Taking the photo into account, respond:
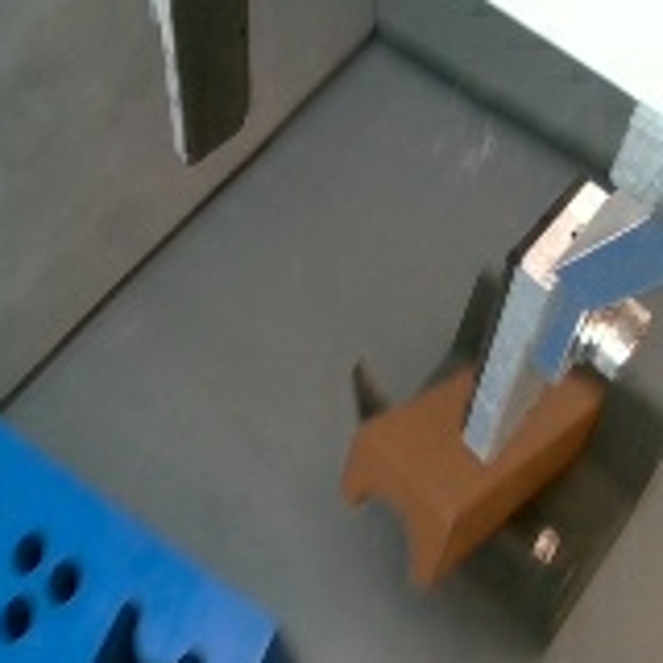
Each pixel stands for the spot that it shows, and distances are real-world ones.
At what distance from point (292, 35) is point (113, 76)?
14.1 centimetres

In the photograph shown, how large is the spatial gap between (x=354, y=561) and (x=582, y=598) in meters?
0.12

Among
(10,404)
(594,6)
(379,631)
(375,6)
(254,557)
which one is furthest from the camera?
(375,6)

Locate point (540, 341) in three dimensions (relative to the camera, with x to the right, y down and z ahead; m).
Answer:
(0.035, 0.001, 0.112)

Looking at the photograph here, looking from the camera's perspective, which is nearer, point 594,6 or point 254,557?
point 594,6

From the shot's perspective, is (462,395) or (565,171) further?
(565,171)

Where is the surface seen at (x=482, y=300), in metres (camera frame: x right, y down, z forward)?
(0.087, -0.013, 0.384)

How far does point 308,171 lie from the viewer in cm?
49.8

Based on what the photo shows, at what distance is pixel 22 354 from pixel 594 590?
1.221 feet

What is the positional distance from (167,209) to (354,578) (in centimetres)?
25.1

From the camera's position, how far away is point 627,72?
74mm

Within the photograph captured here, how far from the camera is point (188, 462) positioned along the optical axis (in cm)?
39.6

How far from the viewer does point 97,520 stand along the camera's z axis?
329 millimetres

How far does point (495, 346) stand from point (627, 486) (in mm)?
260

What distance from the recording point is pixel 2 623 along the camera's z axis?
312 millimetres

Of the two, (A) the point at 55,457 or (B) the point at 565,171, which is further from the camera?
(B) the point at 565,171

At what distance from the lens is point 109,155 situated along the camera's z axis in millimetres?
460

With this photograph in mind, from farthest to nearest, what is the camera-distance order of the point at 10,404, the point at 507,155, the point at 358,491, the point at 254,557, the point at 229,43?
the point at 507,155, the point at 10,404, the point at 254,557, the point at 358,491, the point at 229,43

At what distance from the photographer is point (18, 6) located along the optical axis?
1.429ft

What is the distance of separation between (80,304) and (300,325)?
6.23 inches

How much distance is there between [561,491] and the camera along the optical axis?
348 millimetres

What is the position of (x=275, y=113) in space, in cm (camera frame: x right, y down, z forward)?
(-4.4, -12.7, 51.4)

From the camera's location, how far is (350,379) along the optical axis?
40.8cm
